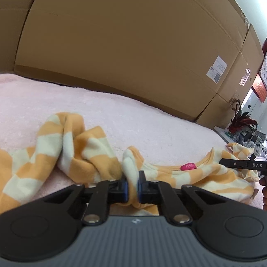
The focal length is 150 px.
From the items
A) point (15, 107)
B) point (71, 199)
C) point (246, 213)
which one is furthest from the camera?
point (15, 107)

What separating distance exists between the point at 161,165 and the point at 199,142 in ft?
0.724

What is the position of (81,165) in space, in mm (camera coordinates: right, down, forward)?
(-49, 30, 137)

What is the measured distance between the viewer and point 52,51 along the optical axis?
29.1 cm

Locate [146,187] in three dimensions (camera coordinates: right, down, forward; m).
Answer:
(0.009, 0.037, 0.103)

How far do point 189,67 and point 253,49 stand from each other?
423mm

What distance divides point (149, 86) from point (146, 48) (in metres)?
0.117

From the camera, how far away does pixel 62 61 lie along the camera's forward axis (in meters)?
0.316

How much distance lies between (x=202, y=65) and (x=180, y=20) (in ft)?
0.570

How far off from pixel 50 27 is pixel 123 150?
320 mm

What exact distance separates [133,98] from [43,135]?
341mm

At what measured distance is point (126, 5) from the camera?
0.268 metres

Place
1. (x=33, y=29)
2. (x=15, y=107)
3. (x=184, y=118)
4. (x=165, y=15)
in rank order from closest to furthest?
(x=15, y=107) → (x=33, y=29) → (x=165, y=15) → (x=184, y=118)

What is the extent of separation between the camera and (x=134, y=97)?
1.479 feet

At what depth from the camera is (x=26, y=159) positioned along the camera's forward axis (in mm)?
125

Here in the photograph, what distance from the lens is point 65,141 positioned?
14.5 cm

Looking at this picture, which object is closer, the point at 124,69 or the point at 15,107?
the point at 15,107

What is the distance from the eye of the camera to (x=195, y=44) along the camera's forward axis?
1.250 ft

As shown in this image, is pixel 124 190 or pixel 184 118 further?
pixel 184 118

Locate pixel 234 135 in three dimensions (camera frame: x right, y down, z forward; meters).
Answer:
(0.503, 0.010, 0.646)

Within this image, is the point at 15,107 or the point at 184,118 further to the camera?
the point at 184,118

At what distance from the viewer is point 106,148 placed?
6.23 inches

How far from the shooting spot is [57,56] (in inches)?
11.94
